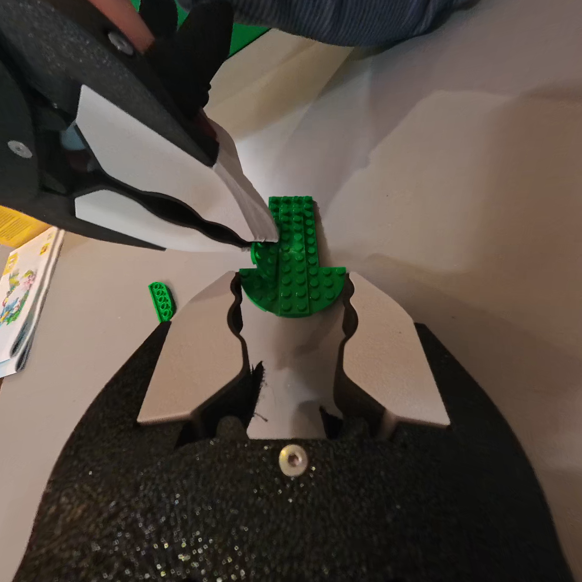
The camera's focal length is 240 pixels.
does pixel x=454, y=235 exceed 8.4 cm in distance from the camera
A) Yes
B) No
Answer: A
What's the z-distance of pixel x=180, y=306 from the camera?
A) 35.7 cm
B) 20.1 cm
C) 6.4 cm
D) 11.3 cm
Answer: B
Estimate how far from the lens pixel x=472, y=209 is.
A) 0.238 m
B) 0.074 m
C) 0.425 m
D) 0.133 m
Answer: D
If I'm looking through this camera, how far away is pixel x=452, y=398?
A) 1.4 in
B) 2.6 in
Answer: B
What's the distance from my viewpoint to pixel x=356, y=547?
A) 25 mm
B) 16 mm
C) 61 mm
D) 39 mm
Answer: D
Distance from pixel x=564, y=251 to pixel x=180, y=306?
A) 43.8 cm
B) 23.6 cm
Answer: B
